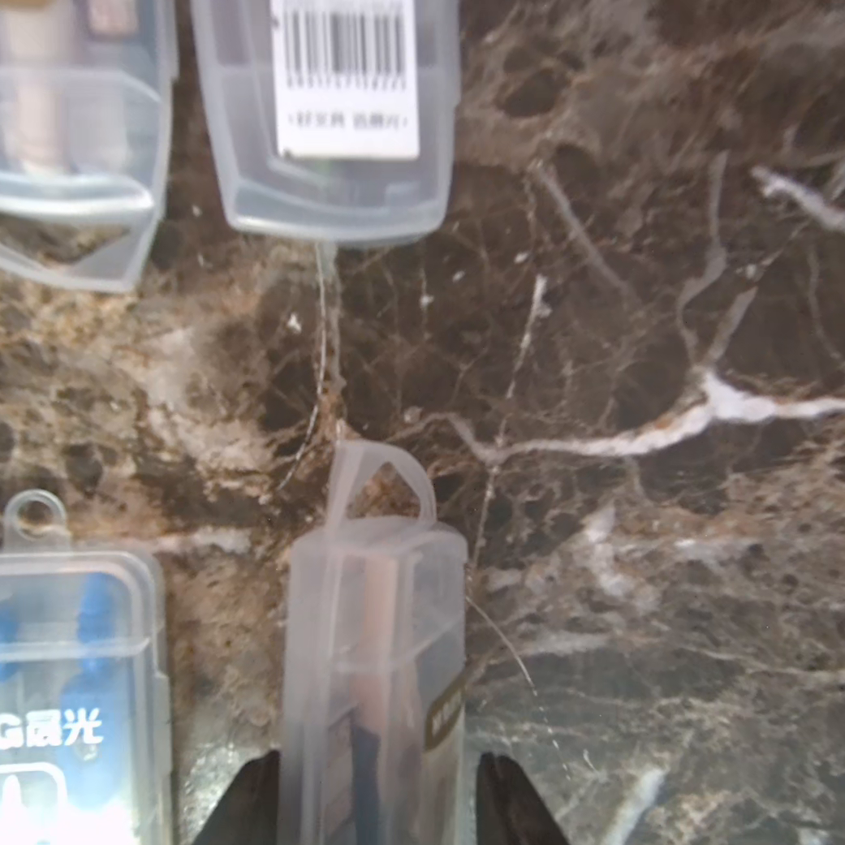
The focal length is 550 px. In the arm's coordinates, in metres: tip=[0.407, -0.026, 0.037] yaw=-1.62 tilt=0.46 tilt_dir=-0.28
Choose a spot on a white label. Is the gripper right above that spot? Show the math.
White label: pixel (346, 71)
Going straight down, the gripper lands at: (365, 721)
Offset right in the image ≈ -0.007 m
Offset up in the image ≈ 0.115 m
Image right, in the arm's axes = (cos(yaw), sin(yaw)) = (cos(-1.62), sin(-1.62)) = (-0.049, -0.999)
Image up, in the arm's axes = (-sin(yaw), cos(yaw)) = (0.999, -0.049)
Move = offset right × image right + offset up × image up = -0.007 × (-0.049, -0.999) + 0.115 × (0.999, -0.049) = (0.115, 0.001) m
Goal = tip + move = (0.407, -0.026) + (0.115, 0.001) = (0.522, -0.025) m
Length of the move = √(0.115² + 0.001²) = 0.115 m
Lined up (within 0.02 m)? 0.115 ≥ 0.02, so no
